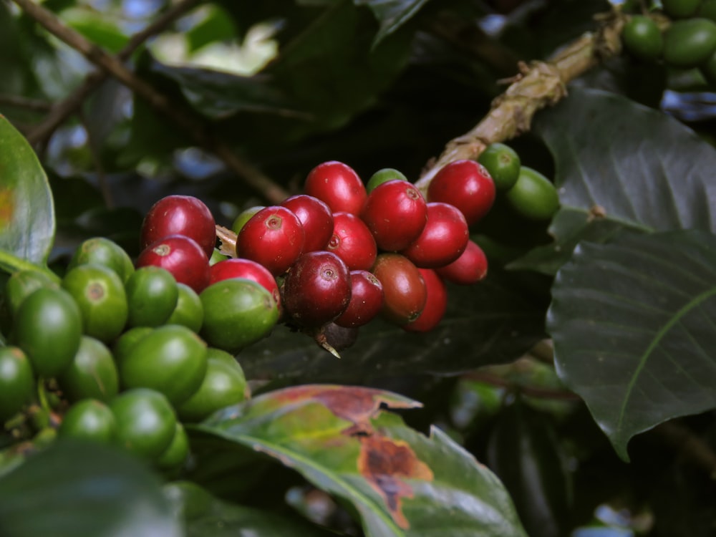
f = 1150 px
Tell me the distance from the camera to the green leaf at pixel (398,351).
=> 30.7 centimeters
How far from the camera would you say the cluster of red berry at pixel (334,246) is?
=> 22.3 centimeters
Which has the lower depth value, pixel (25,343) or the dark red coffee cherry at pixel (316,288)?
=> pixel (25,343)
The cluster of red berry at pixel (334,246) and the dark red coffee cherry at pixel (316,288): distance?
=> 1.9 centimeters
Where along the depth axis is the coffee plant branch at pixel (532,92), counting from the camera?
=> 27.7 centimeters
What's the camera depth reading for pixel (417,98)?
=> 41.0 centimeters
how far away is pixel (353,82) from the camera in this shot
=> 36.3 centimeters
